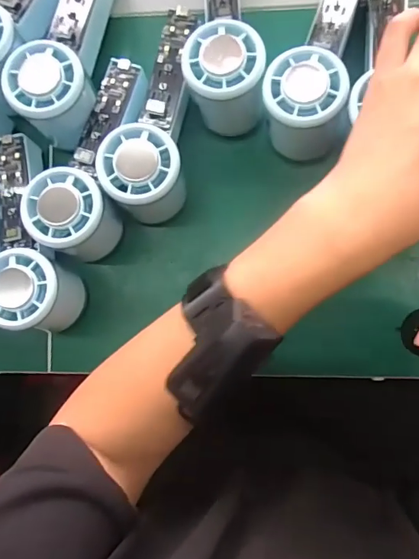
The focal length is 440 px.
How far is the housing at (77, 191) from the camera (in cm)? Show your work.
Edge pixels: (114, 58), (81, 261)
True size ≈ 15.5 cm
Size in the image = √((114 − 81)² + (261 − 58)²) = 206 px
Distance from the camera = focal length × true size ÷ size in the image = 440 × 15.5 ÷ 206 = 33.1 cm
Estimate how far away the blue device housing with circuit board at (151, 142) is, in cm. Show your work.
Edge pixels: (171, 12), (156, 225)
True size ≈ 16.2 cm
Size in the image = √((171 − 156)² + (225 − 12)²) = 214 px
Distance from the camera = focal length × true size ÷ size in the image = 440 × 16.2 ÷ 214 = 33.3 cm
